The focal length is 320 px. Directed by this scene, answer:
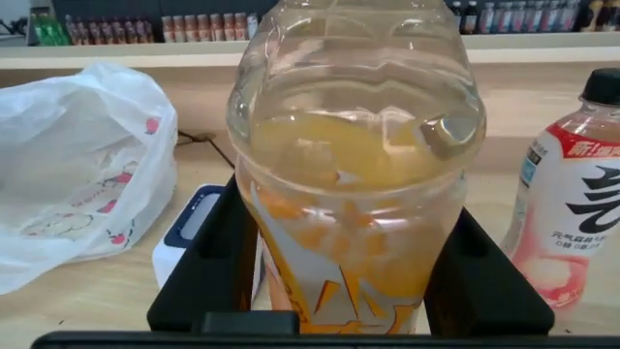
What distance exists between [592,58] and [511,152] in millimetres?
164

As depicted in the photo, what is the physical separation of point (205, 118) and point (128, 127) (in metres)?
0.210

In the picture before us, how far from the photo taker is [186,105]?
692 millimetres

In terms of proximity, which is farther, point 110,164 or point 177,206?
point 110,164

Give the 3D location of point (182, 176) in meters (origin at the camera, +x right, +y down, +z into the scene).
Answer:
(-0.214, 0.006, 0.540)

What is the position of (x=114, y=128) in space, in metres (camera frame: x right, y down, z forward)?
(-0.329, -0.076, 0.537)

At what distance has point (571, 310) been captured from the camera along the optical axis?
27.7cm

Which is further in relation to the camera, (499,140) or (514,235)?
(499,140)

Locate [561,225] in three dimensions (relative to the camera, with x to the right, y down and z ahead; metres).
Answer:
(0.180, 0.037, 0.225)

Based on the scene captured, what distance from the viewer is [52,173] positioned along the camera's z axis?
540 mm

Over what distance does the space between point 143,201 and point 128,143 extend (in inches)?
9.25

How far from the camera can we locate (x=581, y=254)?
23.1 centimetres

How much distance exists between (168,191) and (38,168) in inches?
10.91

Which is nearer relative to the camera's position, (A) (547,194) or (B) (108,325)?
(A) (547,194)

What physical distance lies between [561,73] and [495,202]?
0.864 feet

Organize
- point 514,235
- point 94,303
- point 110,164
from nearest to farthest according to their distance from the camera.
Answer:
point 514,235 < point 94,303 < point 110,164

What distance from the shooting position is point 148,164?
1.266ft

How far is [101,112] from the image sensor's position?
50.6 centimetres

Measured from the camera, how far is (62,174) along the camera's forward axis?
0.543 meters

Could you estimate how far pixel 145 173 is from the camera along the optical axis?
0.384 metres

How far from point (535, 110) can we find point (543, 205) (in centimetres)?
41.0

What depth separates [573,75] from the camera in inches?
19.95

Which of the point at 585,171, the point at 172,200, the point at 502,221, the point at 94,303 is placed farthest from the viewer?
the point at 172,200
